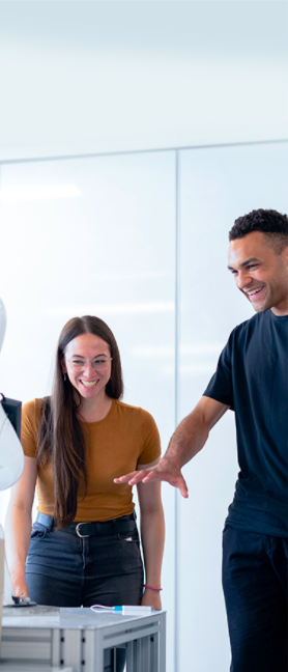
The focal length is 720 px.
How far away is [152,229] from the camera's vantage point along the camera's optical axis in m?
3.34

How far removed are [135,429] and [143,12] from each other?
144 centimetres

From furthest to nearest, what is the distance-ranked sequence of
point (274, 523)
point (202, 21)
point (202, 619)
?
1. point (202, 619)
2. point (202, 21)
3. point (274, 523)

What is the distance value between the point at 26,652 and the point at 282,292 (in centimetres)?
113

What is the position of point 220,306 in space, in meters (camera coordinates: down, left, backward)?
(-0.13, -0.34, -3.22)

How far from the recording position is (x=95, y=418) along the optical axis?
222 cm

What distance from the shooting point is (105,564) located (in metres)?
2.03

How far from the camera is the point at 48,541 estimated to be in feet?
6.82

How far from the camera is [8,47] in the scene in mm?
2734

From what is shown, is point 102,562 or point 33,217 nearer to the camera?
point 102,562

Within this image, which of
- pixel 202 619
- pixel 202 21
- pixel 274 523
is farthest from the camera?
pixel 202 619

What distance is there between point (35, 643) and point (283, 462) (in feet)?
2.76

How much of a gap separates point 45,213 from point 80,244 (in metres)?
0.25

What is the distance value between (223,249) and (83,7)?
3.95 feet

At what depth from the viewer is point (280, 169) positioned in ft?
10.5

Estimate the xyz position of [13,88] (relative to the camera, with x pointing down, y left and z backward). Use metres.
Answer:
(-1.05, 0.55, -3.04)

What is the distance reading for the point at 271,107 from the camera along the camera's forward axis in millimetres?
3164

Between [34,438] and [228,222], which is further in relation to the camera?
[228,222]

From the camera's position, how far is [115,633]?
136cm

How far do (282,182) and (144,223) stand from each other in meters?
0.66

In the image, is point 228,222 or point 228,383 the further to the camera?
point 228,222

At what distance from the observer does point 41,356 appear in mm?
3443

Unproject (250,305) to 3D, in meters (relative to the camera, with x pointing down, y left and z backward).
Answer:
(-0.14, -0.47, -3.17)
